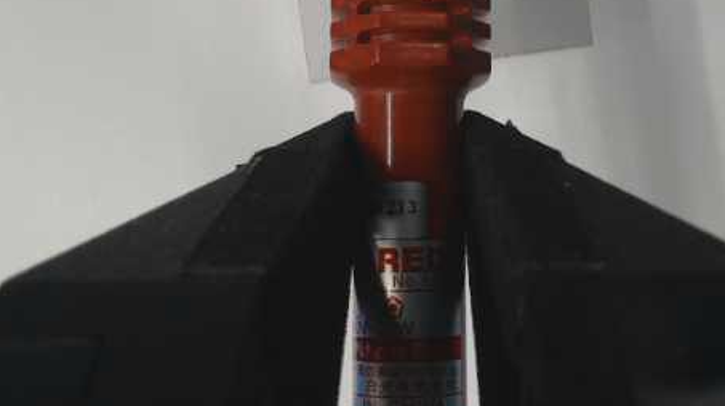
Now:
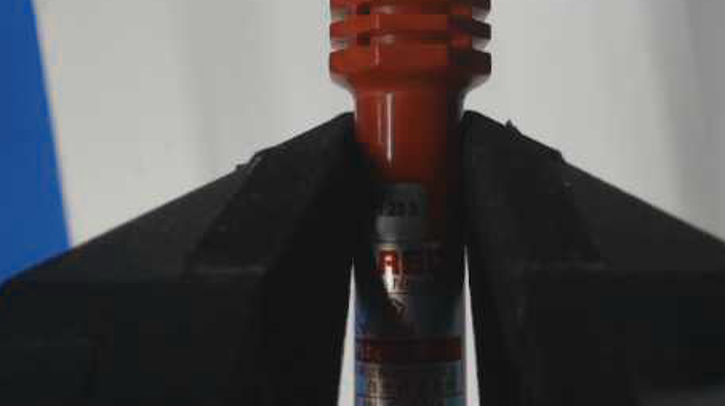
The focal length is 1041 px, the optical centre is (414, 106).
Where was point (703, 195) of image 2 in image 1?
hidden
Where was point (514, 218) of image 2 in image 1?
on the gripper
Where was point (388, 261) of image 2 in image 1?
moved
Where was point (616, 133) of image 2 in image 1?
hidden
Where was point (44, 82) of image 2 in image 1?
out of view
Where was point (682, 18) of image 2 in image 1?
[682, 160]
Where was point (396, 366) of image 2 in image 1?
moved
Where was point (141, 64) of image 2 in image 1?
[64, 217]
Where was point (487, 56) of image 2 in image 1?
on the gripper
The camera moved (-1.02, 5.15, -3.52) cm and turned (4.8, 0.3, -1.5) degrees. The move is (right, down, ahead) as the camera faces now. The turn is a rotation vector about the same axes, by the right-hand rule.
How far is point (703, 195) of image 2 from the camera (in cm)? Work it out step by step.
In image 1: hidden, so can't triangulate
Estimated depth ≈ 24.9 cm
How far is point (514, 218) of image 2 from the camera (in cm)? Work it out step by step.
In image 1: it moves with the camera, so can't triangulate
Estimated depth ≈ 10.2 cm
